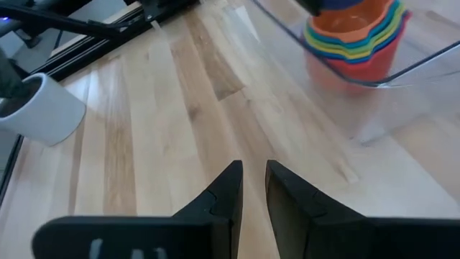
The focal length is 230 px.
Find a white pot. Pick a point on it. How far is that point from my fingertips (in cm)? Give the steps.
Where the fingertips would meet: pixel (255, 170), depth ~ 10.9 cm
White pot: pixel (45, 121), depth ~ 34.7 cm
Forward = object depth - fingertip depth = 34.7 - 10.9 = 23.8 cm
Right of the fingertips ~ -29.1 cm
Down from the fingertips ~ -3.2 cm
Total distance = sqrt(forward**2 + right**2 + down**2) = sqrt(23.8**2 + (-29.1)**2 + (-3.2)**2) = 37.7 cm
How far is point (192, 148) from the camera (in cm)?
27.7
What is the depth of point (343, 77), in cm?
21.2
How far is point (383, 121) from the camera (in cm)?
21.7
